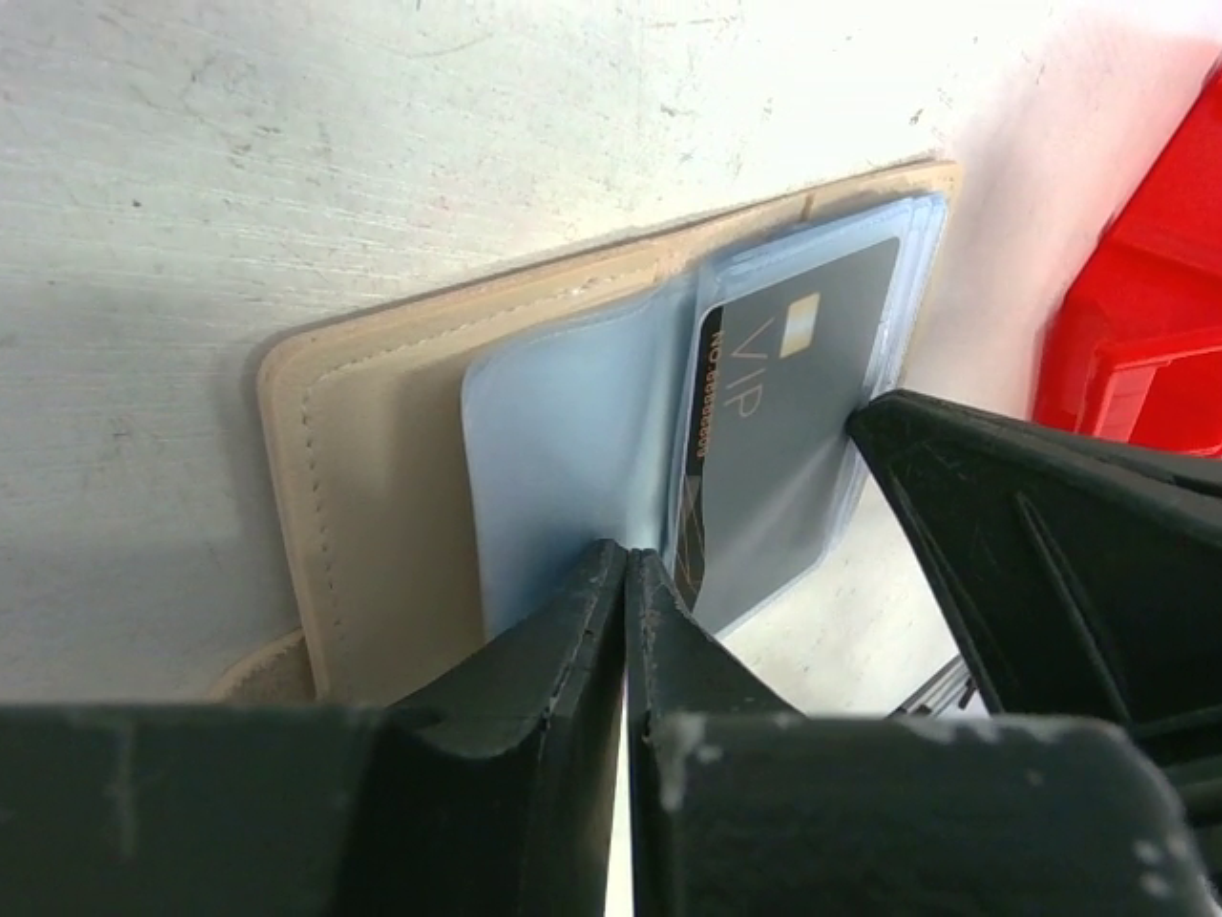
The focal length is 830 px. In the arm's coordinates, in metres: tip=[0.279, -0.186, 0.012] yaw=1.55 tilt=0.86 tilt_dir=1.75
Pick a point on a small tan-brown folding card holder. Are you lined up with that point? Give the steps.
Small tan-brown folding card holder: pixel (361, 377)
Where the gripper would land if it went straight down: (599, 545)
Offset right in the picture: about -0.036 m
Offset up in the picture: about 0.058 m
Picture right, in the arm's axes = (cos(yaw), sin(yaw)) = (cos(1.55), sin(1.55)) = (0.021, 1.000)
Picture up, in the arm's axes = (-sin(yaw), cos(yaw)) = (-1.000, 0.021)
Move = offset right * picture right + offset up * picture up = -0.036 * (0.021, 1.000) + 0.058 * (-1.000, 0.021) = (-0.059, -0.035) m
Goal = tip + move = (0.279, -0.186) + (-0.059, -0.035) = (0.220, -0.221) m
Length of the move = sqrt((-0.059)^2 + (-0.035)^2) = 0.069 m
Lined up (within 0.02 m)? 0.069 >= 0.02, so no
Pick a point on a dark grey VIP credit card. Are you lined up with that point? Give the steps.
Dark grey VIP credit card: pixel (783, 339)
Where the gripper would land if it went straight down: (599, 545)
Offset right in the picture: about 0.041 m
Offset up in the picture: about 0.028 m
Picture right, in the arm's axes = (cos(yaw), sin(yaw)) = (cos(1.55), sin(1.55)) = (0.021, 1.000)
Picture up, in the arm's axes = (-sin(yaw), cos(yaw)) = (-1.000, 0.021)
Move = offset right * picture right + offset up * picture up = 0.041 * (0.021, 1.000) + 0.028 * (-1.000, 0.021) = (-0.027, 0.042) m
Goal = tip + move = (0.279, -0.186) + (-0.027, 0.042) = (0.252, -0.144) m
Length of the move = sqrt((-0.027)^2 + 0.042^2) = 0.050 m
Lined up (within 0.02 m)? 0.050 >= 0.02, so no
